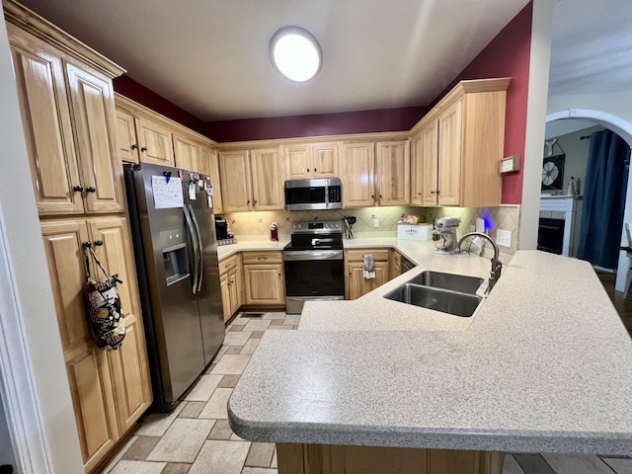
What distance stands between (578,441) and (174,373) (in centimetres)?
211

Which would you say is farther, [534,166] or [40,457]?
[534,166]

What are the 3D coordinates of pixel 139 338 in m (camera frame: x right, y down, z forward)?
(-1.14, 0.66, 1.69)

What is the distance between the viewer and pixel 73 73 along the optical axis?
51.1 inches

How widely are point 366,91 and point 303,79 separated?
1047mm

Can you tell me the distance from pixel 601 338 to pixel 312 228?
316cm

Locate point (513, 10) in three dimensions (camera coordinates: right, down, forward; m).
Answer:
(1.32, -1.52, 1.75)

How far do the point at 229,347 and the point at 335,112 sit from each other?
3171mm

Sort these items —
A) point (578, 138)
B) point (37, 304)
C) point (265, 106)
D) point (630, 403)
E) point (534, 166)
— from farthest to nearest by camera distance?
point (578, 138), point (265, 106), point (534, 166), point (37, 304), point (630, 403)

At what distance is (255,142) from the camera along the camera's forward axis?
3.45 metres

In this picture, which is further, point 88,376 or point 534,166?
point 534,166

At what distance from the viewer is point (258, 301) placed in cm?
341

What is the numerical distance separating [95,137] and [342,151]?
258cm

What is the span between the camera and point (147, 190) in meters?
1.64

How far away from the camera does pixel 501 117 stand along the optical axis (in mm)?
1954

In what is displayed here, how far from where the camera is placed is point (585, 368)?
577 mm

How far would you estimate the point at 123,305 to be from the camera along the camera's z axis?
1.57 metres

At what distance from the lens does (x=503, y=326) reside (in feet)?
2.60

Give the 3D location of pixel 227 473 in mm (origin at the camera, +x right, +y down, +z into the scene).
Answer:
(-479, 1282, 1413)

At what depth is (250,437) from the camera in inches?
18.5

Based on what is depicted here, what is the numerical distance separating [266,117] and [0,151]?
10.5 feet

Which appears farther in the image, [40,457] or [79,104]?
[79,104]

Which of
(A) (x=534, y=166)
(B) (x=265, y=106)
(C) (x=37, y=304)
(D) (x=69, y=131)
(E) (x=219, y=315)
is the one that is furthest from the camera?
(B) (x=265, y=106)
